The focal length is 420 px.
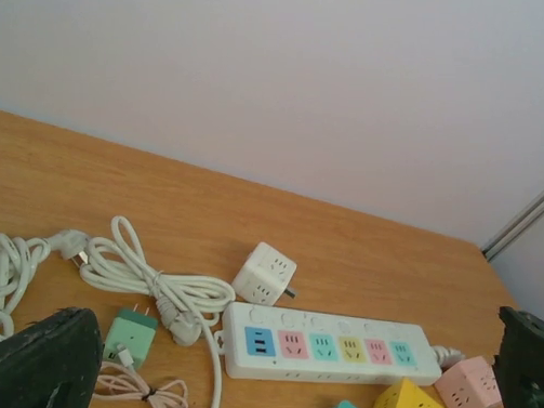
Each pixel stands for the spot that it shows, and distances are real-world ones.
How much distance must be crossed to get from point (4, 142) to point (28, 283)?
0.711ft

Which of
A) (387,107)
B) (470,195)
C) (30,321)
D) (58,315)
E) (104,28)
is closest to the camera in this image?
(58,315)

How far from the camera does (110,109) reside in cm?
61.4

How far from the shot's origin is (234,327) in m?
0.47

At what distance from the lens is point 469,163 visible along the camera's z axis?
31.31 inches

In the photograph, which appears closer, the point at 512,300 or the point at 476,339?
the point at 476,339

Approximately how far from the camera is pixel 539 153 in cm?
80.3

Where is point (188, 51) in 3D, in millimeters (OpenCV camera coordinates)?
(-113, -207, 569)

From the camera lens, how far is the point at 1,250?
1.316 ft

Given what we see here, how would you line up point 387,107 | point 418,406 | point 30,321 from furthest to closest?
point 387,107
point 418,406
point 30,321

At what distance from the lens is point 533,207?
0.90m

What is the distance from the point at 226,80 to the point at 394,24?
252mm

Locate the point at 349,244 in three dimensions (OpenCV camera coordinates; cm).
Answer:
(13.6, 6.9, 73.6)

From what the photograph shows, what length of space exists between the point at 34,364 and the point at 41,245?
1.286 ft

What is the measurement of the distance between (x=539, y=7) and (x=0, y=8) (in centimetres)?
72.7

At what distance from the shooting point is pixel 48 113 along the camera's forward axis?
0.60m

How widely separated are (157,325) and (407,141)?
51.7 cm

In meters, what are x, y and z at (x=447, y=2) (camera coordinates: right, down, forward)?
(0.246, -0.283, 0.567)

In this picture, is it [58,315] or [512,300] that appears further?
[512,300]

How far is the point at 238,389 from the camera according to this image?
17.83 inches

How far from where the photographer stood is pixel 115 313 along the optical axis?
0.45 meters

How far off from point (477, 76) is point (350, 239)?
344 mm

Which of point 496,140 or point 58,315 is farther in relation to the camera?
point 496,140
